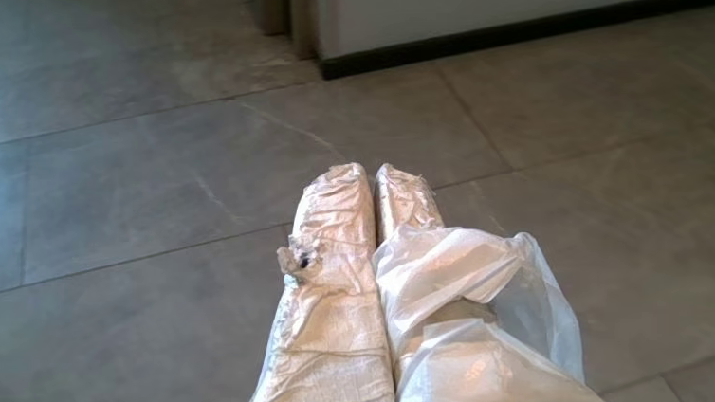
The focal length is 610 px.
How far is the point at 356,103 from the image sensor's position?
48.50 inches

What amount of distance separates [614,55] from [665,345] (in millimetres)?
733

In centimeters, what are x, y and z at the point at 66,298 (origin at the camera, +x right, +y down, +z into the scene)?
(-43.9, 14.6, 88.7)

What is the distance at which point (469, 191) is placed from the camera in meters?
1.066

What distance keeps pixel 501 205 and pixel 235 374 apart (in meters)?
0.518

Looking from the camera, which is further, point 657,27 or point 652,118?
point 657,27

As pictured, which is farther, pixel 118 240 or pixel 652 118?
pixel 652 118

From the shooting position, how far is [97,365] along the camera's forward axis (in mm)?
809

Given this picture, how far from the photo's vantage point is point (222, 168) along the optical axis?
1.094 m

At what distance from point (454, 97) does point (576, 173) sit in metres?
0.288

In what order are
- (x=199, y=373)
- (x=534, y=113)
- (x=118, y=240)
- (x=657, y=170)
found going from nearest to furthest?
(x=199, y=373)
(x=118, y=240)
(x=657, y=170)
(x=534, y=113)

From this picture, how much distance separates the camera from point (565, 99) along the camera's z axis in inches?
49.24

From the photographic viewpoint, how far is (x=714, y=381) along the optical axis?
0.824 metres

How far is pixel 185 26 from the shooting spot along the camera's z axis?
144.0 centimetres

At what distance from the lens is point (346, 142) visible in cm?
114.6

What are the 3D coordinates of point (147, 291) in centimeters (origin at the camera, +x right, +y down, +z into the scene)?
(-31.9, 13.7, 90.0)

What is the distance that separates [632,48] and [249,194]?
0.913 metres
